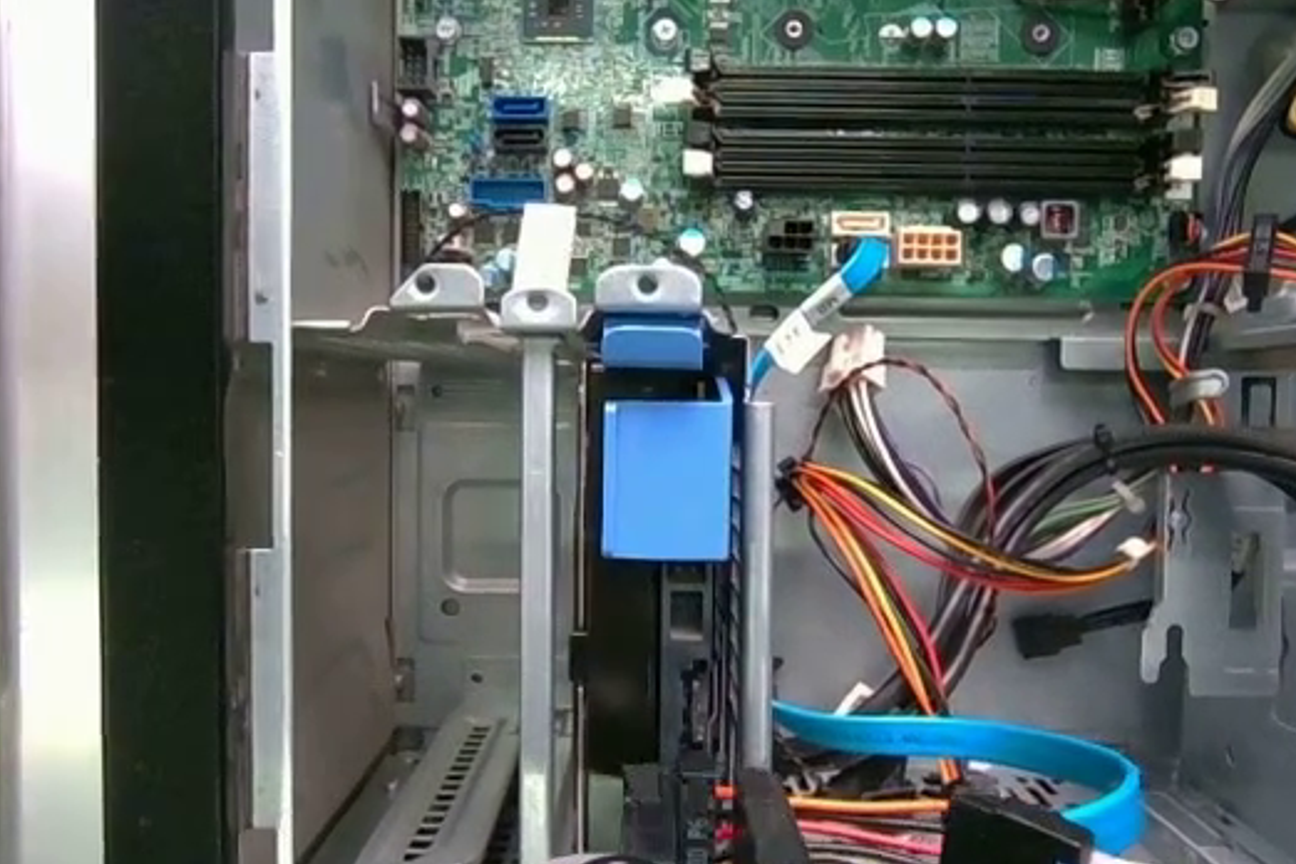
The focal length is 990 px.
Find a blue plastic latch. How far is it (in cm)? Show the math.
Pixel: (669, 448)
Endpoints: (666, 400), (666, 559)
Span in pixels = 559 - 400 = 159 px
Real span: about 2.6 cm
Distance from the camera = focal length * real span / span in pixels = 990 * 2.6 / 159 = 16.2 cm
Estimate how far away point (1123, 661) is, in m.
0.32
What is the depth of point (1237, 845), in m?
0.26
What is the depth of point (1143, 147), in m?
0.29
